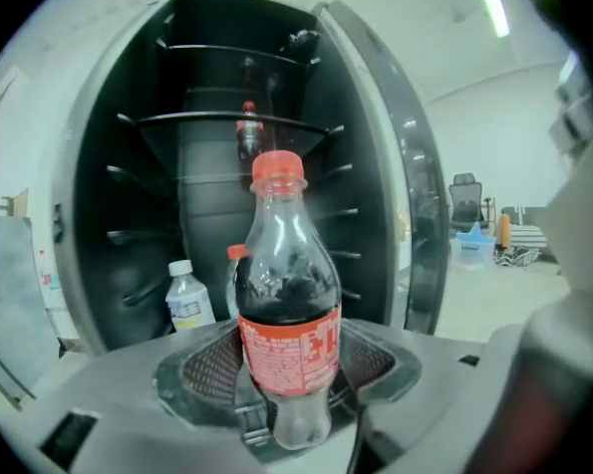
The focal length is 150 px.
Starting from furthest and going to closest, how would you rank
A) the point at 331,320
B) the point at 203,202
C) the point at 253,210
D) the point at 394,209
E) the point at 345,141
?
the point at 253,210 > the point at 203,202 > the point at 345,141 > the point at 394,209 > the point at 331,320

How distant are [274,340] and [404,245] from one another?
20.3cm

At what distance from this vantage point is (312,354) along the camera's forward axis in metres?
0.072

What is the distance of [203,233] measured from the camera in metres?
0.355

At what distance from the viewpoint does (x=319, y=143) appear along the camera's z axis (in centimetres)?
26.4

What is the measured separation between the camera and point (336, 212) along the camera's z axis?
26.0cm

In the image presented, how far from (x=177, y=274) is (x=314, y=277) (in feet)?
0.682

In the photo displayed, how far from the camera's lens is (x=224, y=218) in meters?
0.380

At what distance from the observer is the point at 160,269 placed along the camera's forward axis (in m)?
0.190

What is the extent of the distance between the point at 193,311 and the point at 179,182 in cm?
32.5

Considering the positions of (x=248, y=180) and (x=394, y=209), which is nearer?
(x=394, y=209)

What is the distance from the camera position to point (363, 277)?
22.8cm

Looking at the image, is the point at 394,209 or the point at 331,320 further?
the point at 394,209

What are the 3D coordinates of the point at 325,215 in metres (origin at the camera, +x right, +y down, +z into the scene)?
(0.056, -0.041, 0.286)

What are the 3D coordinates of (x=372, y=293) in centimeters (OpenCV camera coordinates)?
(12.0, 8.8, 21.5)

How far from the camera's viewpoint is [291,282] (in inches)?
3.04

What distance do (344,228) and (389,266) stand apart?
0.310 feet
